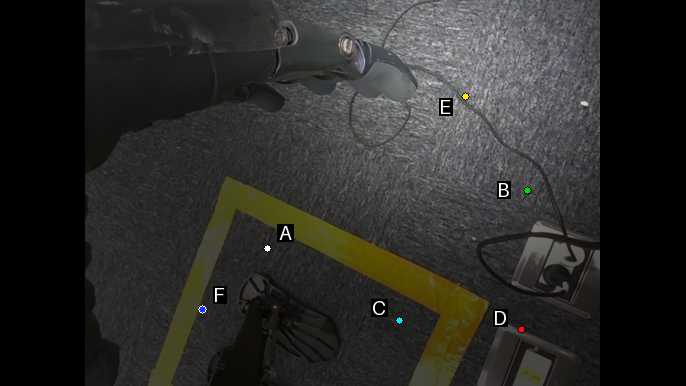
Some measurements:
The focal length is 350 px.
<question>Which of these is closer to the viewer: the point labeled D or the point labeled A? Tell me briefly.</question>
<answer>The nearer one is the point labeled D.</answer>
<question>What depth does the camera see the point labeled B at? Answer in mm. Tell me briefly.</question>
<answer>561 millimeters.</answer>
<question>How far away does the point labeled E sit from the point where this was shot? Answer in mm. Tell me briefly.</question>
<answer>That's 602 millimeters.</answer>
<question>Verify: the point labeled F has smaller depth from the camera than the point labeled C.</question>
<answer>No</answer>
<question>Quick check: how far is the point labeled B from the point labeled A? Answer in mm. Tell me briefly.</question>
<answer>Somewhere around 484 millimeters.</answer>
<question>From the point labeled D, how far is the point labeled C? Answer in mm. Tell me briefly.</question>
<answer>Close to 187 millimeters.</answer>
